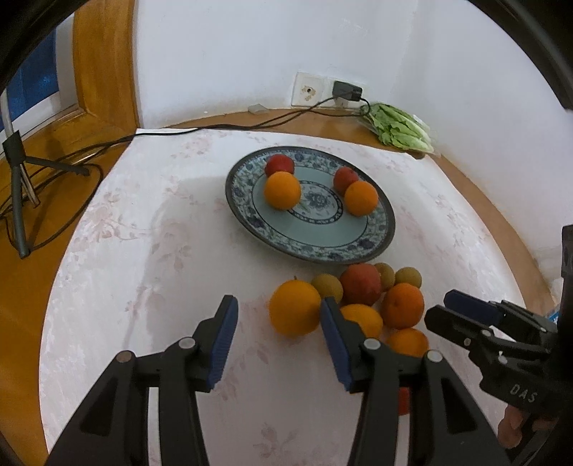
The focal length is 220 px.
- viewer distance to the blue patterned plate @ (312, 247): 180mm.
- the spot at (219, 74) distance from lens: 303mm.
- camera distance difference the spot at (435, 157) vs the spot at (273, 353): 325mm.
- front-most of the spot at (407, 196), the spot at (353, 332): The spot at (353, 332).
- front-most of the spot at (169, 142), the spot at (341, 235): The spot at (341, 235).
